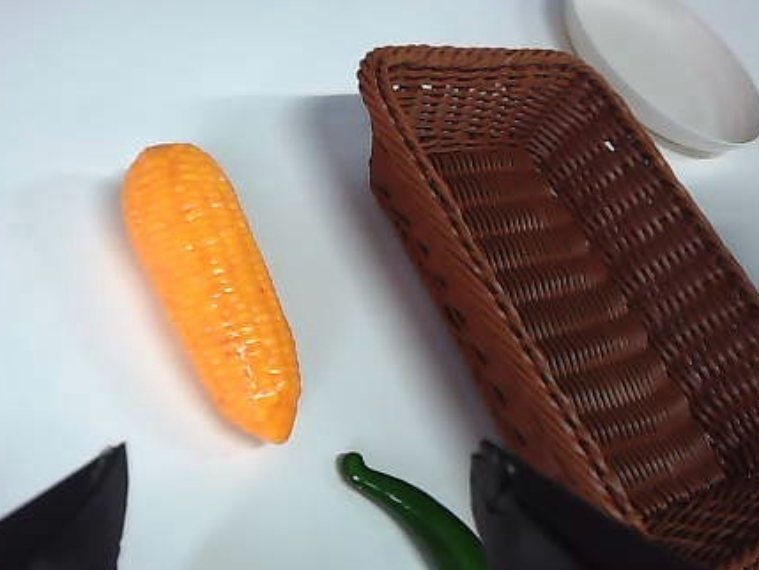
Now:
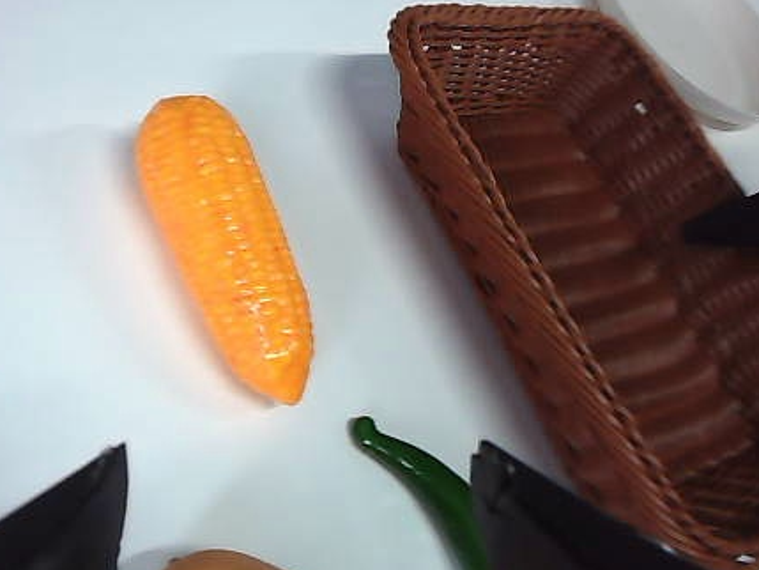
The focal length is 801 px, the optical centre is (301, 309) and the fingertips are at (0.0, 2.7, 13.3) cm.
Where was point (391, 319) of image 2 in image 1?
[373, 355]
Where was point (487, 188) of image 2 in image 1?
[454, 222]
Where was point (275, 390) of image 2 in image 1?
[263, 429]
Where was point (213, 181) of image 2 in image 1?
[198, 226]
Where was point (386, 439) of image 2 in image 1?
[374, 474]
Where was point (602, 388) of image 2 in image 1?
[567, 417]
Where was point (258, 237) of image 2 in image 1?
[243, 280]
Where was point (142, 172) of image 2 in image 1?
[128, 218]
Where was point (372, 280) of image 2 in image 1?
[348, 314]
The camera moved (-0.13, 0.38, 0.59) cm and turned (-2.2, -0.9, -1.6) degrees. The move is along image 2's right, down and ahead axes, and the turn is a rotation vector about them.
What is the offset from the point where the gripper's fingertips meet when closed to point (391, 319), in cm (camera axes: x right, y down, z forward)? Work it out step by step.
Same point in image 1: (373, 355)
Lens distortion: small
Without the rotation = (373, 355) rotated by (2.2, 0.9, 1.6) degrees = (385, 326)
Parallax in y = 326 - 319 = 7 px, too small to triangulate
Estimated depth ~ 38.9 cm
Right of the camera = (x - centre x) * depth / focal length = (391 - 301) * 38.9 / 801 = 4.4 cm
Down from the camera = (y - centre y) * depth / focal length = (319 - 309) * 38.9 / 801 = 0.5 cm
From the fingertips = (right, down, depth) - fingertips = (4.4, 0.5, 38.9) - (0.0, 2.7, 13.3) = (4.4, -2.2, 25.6) cm
Would the fingertips close on that exact spot? no
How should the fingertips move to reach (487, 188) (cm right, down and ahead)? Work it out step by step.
Same point in image 1: (454, 222)
Lens distortion: small, but the parallax is too slight for a reliable depth
Estimated depth ~ 33.2 cm
Right of the camera = (x - centre x) * depth / focal length = (487 - 301) * 33.2 / 801 = 7.7 cm
Down from the camera = (y - centre y) * depth / focal length = (188 - 309) * 33.2 / 801 = -5.0 cm
From the fingertips = (right, down, depth) - fingertips = (7.7, -5.0, 33.2) - (0.0, 2.7, 13.3) = (7.7, -7.7, 19.9) cm
Would the fingertips close on that exact spot? no
